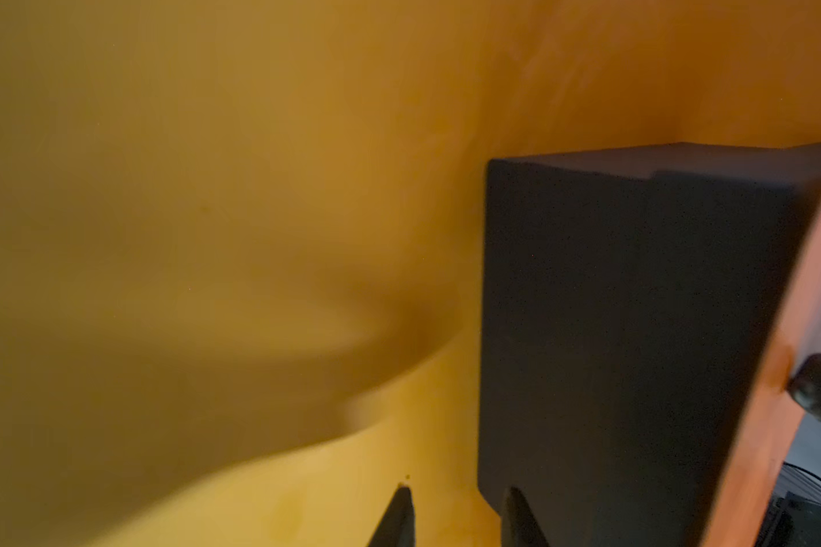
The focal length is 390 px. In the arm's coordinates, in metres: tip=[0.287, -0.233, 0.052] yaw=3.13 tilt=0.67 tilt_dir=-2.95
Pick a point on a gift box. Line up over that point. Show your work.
Gift box: at (626, 339)
Where the gripper would land: (385, 430)
Error right in the picture ~ 0.038 m
Error up in the picture ~ 0.038 m
Picture right, in the arm's axes = (cos(yaw), sin(yaw)) = (cos(3.13), sin(3.13)) = (-1.000, 0.012)
Picture up, in the arm's axes = (-sin(yaw), cos(yaw)) = (-0.012, -1.000)
Move = error right * picture right + error up * picture up = 0.038 * (-1.000, 0.012) + 0.038 * (-0.012, -1.000) = (-0.038, -0.038) m
Target = tip + move = (0.287, -0.233) + (-0.038, -0.038) = (0.249, -0.271) m
Distance to move = sqrt((-0.038)**2 + (-0.038)**2) = 0.054 m
Already lined up (within 0.02 m)? 0.054 >= 0.02, so no
